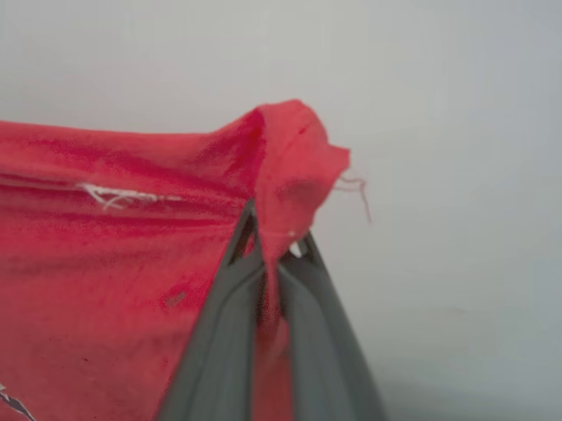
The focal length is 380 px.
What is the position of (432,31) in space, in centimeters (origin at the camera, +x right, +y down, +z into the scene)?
(12.8, -15.2, 31.3)

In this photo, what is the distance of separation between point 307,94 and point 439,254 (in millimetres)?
221

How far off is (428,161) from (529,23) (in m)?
0.138

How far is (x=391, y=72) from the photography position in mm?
332

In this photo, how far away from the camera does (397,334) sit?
0.482m

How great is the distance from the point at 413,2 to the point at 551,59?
12.5cm

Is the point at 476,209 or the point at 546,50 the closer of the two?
the point at 546,50

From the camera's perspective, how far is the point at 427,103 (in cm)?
33.9

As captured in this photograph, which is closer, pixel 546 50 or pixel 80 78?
pixel 546 50

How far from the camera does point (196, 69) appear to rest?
35.3 cm

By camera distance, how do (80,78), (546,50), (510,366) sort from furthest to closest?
1. (510,366)
2. (80,78)
3. (546,50)

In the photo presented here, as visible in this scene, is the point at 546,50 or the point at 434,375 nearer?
the point at 546,50

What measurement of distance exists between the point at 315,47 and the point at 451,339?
379 mm

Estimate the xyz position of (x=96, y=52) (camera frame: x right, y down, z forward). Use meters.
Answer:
(-0.184, -0.158, 0.358)

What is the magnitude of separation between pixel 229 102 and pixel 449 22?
8.11 inches

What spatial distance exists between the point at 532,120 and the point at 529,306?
21.8 centimetres

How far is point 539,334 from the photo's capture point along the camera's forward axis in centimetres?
45.0

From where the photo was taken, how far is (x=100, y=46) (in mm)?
356

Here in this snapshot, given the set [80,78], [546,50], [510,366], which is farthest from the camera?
[510,366]

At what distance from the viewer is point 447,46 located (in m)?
0.317

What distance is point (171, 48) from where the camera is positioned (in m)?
0.348

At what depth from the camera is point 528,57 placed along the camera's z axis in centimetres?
31.1

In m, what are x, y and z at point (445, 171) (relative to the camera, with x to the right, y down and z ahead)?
(0.158, -0.039, 0.366)
